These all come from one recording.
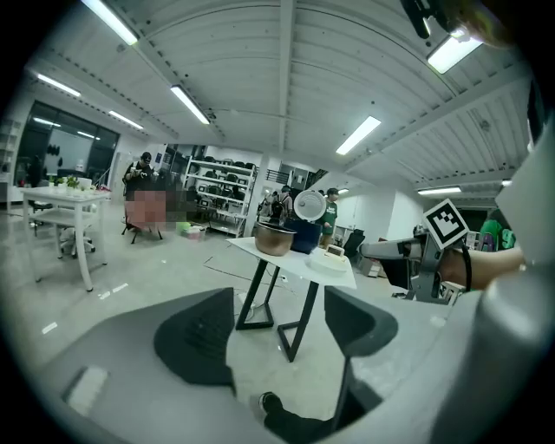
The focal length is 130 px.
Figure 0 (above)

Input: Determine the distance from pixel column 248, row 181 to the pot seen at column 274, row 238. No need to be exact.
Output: 3.0 m
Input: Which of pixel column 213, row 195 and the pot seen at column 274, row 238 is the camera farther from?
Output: pixel column 213, row 195
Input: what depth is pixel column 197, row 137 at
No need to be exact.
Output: 3.4 m
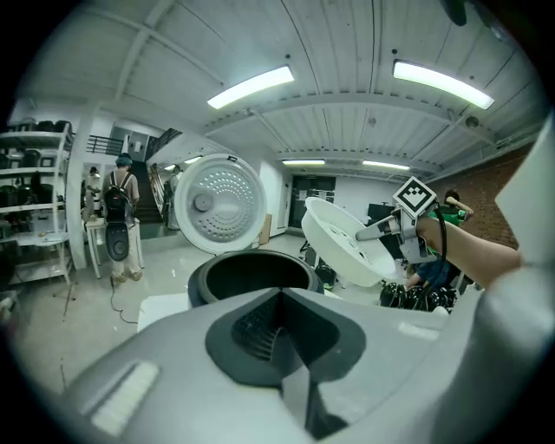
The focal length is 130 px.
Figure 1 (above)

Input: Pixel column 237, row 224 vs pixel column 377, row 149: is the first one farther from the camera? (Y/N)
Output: N
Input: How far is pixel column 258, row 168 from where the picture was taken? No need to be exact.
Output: 3.5 m
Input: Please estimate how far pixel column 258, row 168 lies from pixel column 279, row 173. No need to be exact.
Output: 1.2 m
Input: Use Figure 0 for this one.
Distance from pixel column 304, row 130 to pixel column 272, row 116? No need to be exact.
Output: 0.8 m
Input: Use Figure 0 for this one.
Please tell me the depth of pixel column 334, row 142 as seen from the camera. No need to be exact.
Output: 2.7 m
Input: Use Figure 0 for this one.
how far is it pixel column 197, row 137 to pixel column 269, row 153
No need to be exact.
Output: 2.5 m
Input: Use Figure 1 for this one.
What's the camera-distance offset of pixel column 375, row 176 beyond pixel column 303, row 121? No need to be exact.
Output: 1.6 m
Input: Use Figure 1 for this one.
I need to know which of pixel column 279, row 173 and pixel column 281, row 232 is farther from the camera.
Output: pixel column 281, row 232
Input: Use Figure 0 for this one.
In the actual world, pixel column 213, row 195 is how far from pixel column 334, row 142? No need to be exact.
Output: 3.3 m
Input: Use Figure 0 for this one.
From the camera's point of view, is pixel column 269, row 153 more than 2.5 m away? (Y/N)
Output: Y
